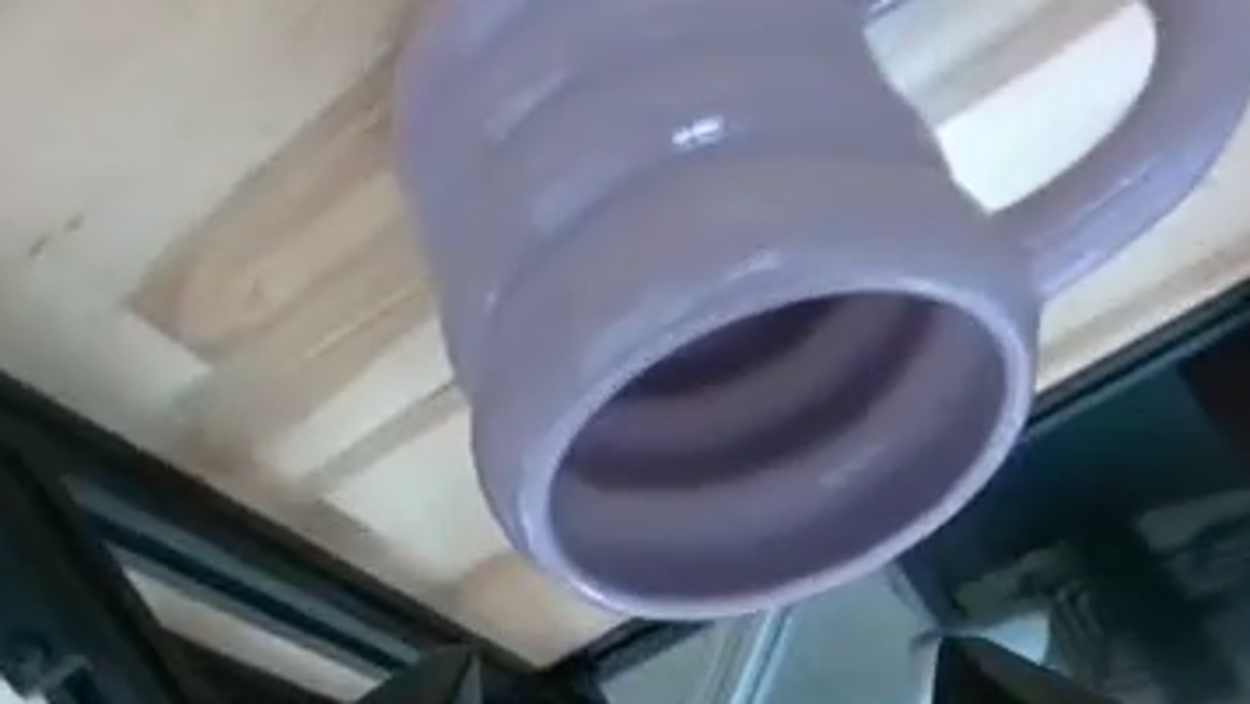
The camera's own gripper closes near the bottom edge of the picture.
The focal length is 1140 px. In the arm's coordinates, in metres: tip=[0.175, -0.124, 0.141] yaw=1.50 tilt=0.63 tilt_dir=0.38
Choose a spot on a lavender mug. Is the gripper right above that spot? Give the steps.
Lavender mug: pixel (740, 295)
Spot straight below the gripper: (544, 306)
Gap right in the image: about 0.022 m
Gap up in the image: about 0.007 m
Image right, in the arm's axes = (cos(yaw), sin(yaw)) = (cos(1.50), sin(1.50)) = (0.071, 0.997)
Image up, in the arm's axes = (-sin(yaw), cos(yaw)) = (-0.997, 0.071)
Move = gap right * image right + gap up * image up = 0.022 * (0.071, 0.997) + 0.007 * (-0.997, 0.071) = (-0.005, 0.022) m
Target = tip + move = (0.175, -0.124) + (-0.005, 0.022) = (0.170, -0.102) m
Length of the move = sqrt((-0.005)^2 + 0.022^2) = 0.023 m
Lined up (within 0.02 m)? 0.023 >= 0.02, so no
